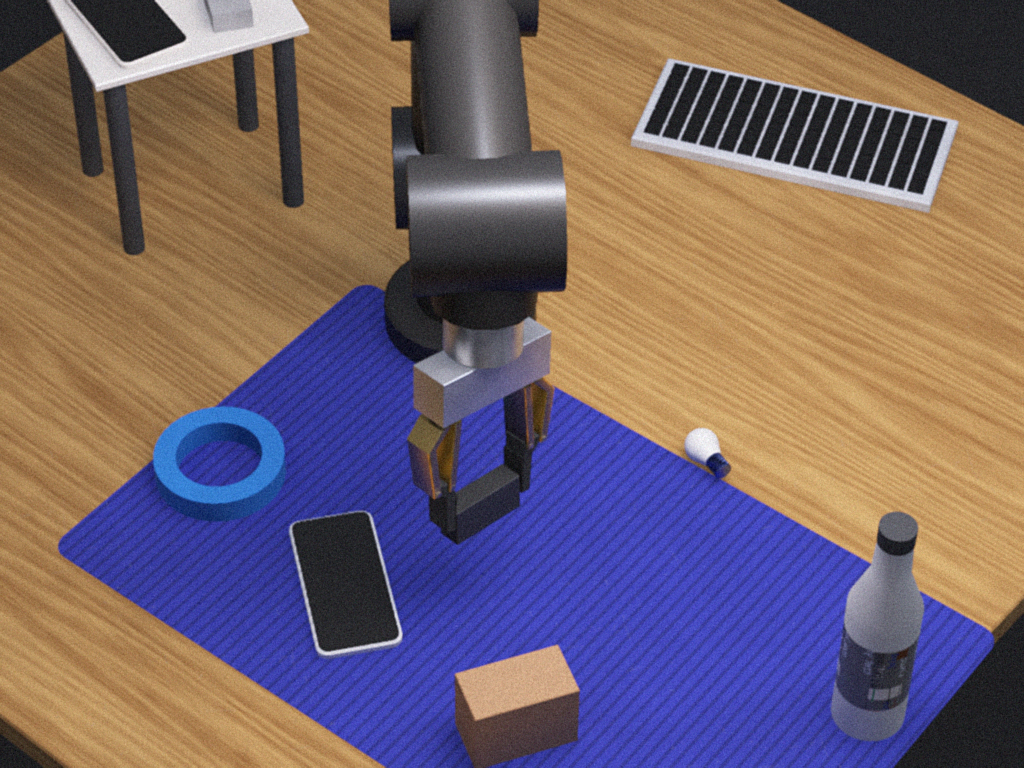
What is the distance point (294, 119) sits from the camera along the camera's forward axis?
259.1 centimetres

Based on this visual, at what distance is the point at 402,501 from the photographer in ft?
7.900

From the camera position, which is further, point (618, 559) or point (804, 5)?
point (804, 5)

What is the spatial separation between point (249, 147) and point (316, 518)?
501 mm

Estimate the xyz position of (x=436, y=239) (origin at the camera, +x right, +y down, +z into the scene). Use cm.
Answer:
(-5.6, -10.7, 203.9)

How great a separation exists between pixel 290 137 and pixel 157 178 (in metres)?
0.169

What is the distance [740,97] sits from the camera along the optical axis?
9.062ft

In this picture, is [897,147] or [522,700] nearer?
[522,700]

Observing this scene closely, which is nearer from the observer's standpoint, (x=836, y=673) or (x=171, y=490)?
(x=836, y=673)

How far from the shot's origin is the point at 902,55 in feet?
13.383

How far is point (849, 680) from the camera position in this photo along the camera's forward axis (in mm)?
2192

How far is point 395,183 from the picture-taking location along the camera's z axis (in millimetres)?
2369

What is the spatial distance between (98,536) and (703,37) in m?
0.880

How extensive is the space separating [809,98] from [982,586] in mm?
627

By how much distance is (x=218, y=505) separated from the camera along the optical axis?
237.5cm

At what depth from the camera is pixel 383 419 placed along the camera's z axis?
247.6 cm

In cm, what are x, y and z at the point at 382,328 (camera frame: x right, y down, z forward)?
(-12.0, -5.1, 255.6)
